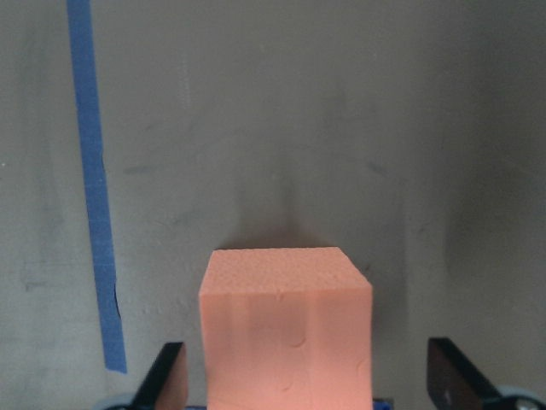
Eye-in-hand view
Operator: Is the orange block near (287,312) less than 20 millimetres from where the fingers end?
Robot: No.
